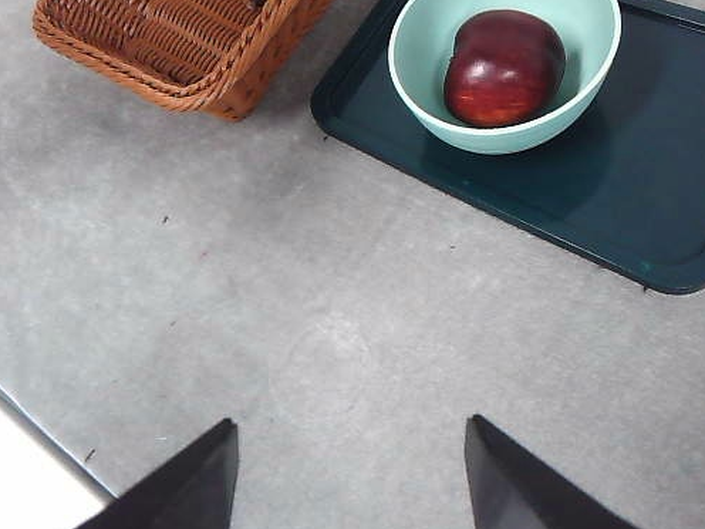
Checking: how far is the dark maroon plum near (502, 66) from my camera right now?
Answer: about 34.0 centimeters
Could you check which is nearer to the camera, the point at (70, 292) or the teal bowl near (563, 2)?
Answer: the teal bowl near (563, 2)
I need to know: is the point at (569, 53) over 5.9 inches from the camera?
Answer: yep
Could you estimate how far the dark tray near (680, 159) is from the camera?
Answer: about 34.9 centimeters
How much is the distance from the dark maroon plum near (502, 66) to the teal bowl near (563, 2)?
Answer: about 6.0 centimeters
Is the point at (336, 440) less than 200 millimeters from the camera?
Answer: nope
